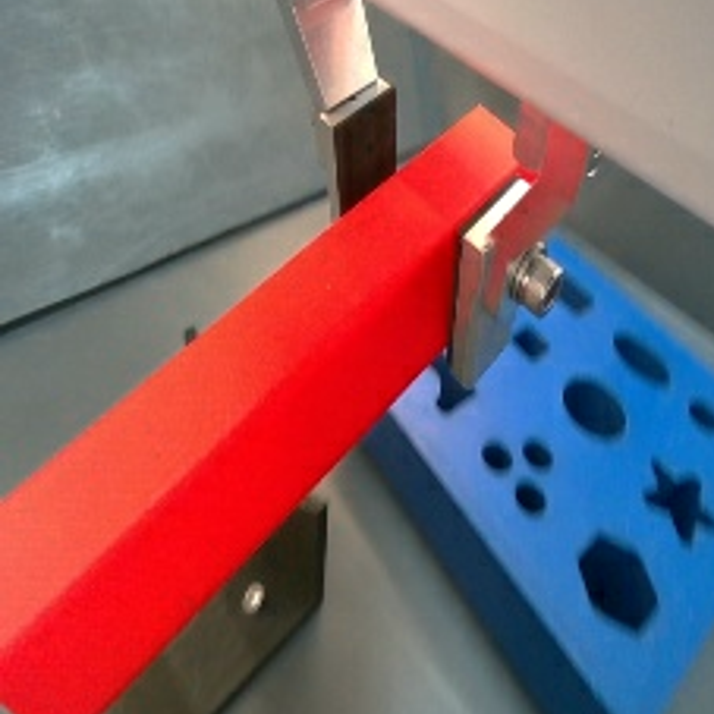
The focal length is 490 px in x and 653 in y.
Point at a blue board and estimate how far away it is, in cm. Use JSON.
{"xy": [599, 501], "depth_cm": 28.4}
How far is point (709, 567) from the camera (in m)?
0.270
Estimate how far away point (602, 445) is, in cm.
30.8
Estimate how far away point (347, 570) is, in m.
0.294
